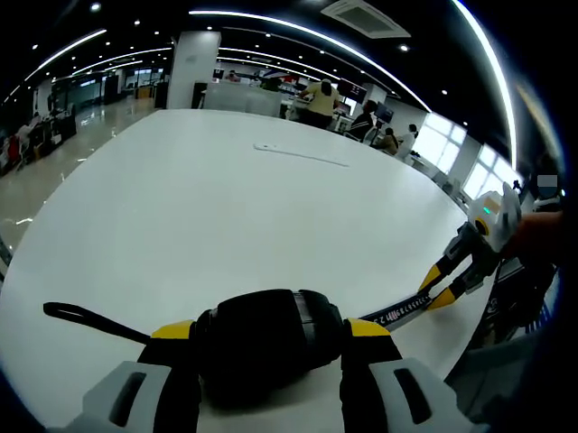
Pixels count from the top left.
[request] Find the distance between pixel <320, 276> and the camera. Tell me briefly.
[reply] The depth is 20.0 centimeters.
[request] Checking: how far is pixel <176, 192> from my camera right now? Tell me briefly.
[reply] I'd say 24.7 centimeters.
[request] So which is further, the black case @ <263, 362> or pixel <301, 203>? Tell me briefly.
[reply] Pixel <301, 203>, by depth.
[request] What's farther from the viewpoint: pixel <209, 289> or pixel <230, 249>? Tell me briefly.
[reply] Pixel <230, 249> is farther.
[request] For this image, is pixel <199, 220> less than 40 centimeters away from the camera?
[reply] Yes
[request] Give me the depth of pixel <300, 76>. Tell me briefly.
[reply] That's 459.0 centimeters.
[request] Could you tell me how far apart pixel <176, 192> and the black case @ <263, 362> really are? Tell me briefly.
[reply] Roughly 25.4 centimeters.
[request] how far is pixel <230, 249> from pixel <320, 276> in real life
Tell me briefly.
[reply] It comes to 10.1 centimeters.
